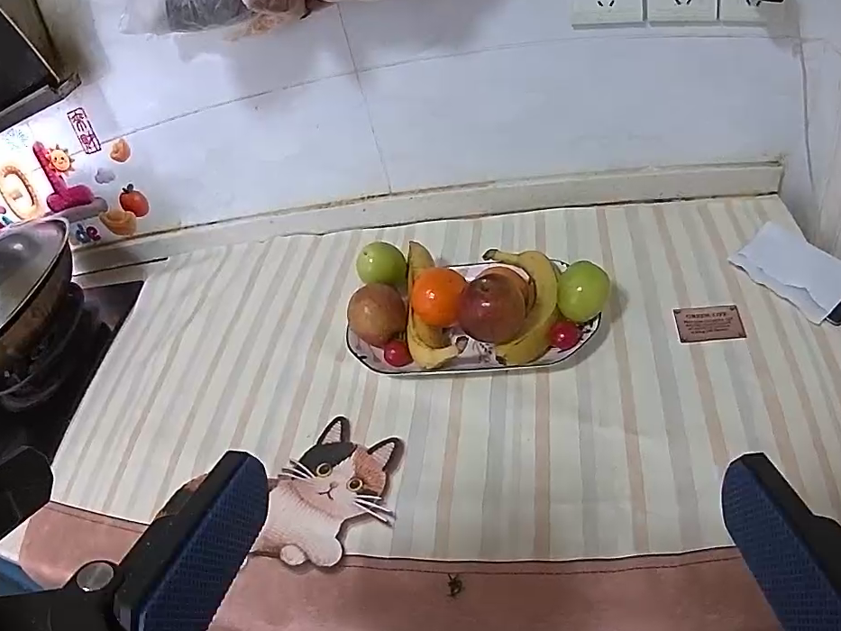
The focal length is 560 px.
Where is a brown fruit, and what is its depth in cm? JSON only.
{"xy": [373, 310], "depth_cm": 56.9}
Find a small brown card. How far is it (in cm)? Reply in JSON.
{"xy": [714, 323], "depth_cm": 57.7}
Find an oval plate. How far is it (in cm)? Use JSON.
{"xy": [474, 360], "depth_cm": 56.9}
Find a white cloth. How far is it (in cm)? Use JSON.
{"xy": [809, 278], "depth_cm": 57.0}
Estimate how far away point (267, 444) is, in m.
0.543
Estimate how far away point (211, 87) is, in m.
0.648
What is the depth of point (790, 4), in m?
0.540
